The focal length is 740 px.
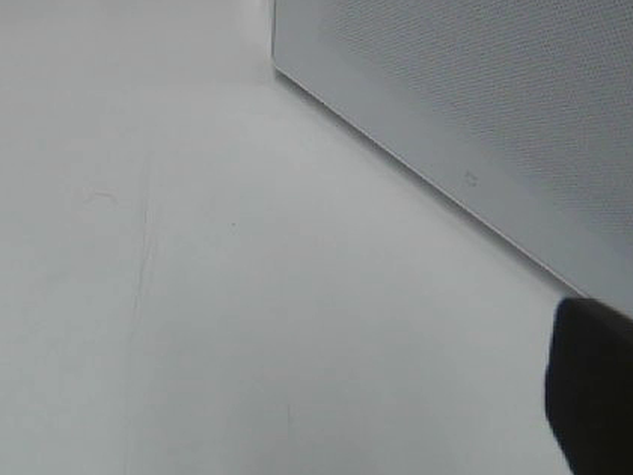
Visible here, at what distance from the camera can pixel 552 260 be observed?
44.3 centimetres

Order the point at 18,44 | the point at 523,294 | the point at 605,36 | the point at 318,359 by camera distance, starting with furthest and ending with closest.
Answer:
the point at 18,44 > the point at 523,294 > the point at 318,359 > the point at 605,36

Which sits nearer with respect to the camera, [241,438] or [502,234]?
[241,438]

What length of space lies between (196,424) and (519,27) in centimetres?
25.6

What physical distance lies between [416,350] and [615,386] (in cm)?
31.4

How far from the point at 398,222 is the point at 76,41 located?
29.6 cm

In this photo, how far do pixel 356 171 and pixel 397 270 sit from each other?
0.270 ft

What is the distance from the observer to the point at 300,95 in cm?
54.1

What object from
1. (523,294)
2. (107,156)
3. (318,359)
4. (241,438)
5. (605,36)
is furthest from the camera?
(107,156)

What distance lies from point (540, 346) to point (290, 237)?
0.505ft

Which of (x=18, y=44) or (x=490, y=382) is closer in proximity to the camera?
(x=490, y=382)

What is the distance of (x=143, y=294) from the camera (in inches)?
16.88

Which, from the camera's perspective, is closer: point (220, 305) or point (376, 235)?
point (220, 305)

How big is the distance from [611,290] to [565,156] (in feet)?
0.27

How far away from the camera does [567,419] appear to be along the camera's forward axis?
122mm

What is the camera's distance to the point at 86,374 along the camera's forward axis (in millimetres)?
397

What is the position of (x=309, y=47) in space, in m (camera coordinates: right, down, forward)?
(-0.004, -0.130, 0.502)

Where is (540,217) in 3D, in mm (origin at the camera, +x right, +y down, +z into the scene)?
(125, -12, 431)

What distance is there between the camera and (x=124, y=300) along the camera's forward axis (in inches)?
16.76

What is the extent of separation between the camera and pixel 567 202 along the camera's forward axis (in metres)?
0.41

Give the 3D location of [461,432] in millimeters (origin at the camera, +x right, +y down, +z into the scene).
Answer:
(72, 97, 392)

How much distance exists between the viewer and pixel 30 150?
493 mm

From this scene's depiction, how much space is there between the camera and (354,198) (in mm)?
484
